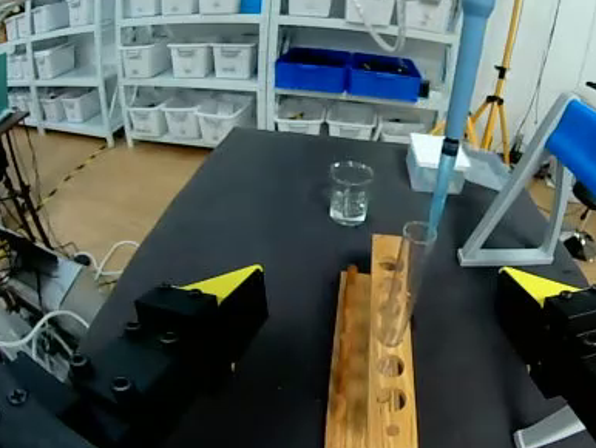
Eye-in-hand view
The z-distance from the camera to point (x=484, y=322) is 34.7 cm.
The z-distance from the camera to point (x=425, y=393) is 28.9 cm.
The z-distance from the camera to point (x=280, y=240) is 48.6 cm.
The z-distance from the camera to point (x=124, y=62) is 189.0 cm.
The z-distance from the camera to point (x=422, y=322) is 36.1 cm.
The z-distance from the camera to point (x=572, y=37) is 153.1 cm.
